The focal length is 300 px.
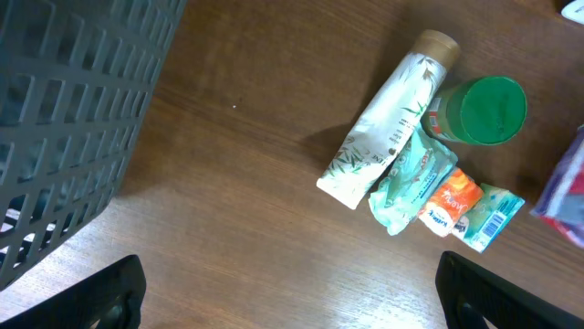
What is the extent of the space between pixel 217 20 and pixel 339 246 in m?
0.312

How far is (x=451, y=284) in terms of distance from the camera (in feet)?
0.285

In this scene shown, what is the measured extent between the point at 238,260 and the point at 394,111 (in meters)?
0.264

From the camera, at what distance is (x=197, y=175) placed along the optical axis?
1.196 feet

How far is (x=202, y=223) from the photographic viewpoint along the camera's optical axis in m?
0.374

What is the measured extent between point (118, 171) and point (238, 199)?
13.7 centimetres

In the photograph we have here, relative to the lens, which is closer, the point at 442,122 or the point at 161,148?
the point at 442,122

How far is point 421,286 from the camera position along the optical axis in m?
0.399

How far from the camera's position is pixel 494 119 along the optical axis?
0.282m

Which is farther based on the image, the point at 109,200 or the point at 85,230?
the point at 85,230

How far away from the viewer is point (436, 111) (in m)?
0.321

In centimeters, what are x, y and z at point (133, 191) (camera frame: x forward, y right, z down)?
(36.5, -19.7, 3.3)

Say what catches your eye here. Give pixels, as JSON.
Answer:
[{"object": "grey mesh basket", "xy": [74, 110]}]

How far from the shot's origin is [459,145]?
370 millimetres

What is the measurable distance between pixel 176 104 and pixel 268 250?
0.701 feet

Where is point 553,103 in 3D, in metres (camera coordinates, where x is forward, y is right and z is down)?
(0.366, 0.326, -0.077)

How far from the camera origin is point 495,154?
14.71 inches

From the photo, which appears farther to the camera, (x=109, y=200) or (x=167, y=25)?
(x=109, y=200)
